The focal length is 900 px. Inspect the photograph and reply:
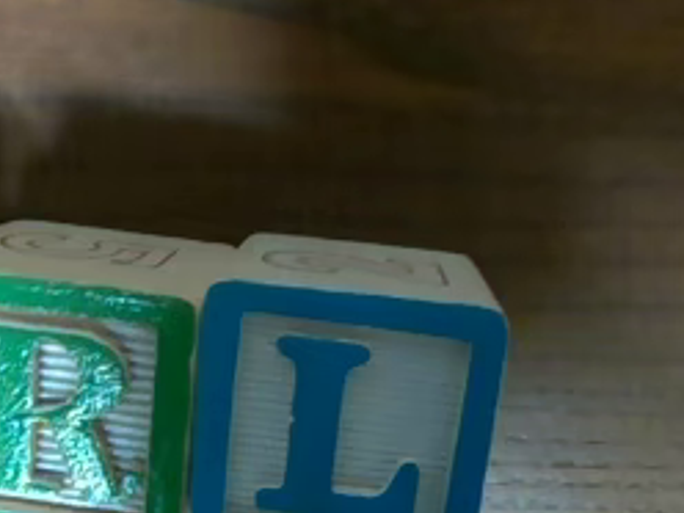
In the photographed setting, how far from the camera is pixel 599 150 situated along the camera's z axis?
114 mm

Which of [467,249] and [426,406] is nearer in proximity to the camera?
[426,406]

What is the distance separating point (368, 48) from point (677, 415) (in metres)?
0.063

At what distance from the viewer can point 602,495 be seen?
0.121 m

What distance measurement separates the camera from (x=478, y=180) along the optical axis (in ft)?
0.376

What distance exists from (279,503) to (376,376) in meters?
0.017

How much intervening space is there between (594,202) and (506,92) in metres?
0.018

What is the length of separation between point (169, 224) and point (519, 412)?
0.173ft

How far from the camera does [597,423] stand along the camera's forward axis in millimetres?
119

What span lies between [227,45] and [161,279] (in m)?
0.036

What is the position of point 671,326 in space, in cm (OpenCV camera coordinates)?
(4.3, 0.9, 11.7)

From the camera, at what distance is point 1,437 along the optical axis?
8.9cm

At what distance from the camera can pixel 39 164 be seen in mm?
116

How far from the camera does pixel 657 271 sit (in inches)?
4.56

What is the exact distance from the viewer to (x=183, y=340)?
88 millimetres

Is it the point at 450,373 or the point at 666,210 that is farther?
the point at 666,210

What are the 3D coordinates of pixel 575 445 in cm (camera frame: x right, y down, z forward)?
(3.2, 2.6, 12.0)

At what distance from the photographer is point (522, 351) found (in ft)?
0.387

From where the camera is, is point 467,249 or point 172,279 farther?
point 467,249

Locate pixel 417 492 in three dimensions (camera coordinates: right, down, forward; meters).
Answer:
(0.008, 0.024, 0.089)

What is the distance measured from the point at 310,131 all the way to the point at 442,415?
4.3 centimetres
